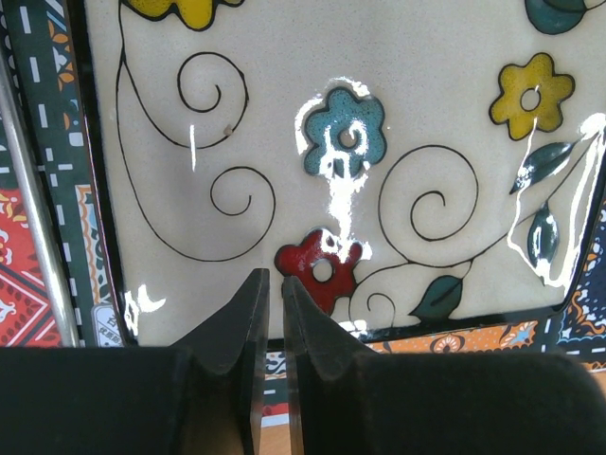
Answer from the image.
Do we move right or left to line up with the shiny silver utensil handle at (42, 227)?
left
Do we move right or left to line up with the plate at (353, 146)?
right
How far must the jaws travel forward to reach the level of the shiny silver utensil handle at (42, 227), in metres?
0.019 metres
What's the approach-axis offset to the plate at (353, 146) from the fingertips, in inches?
2.0 inches
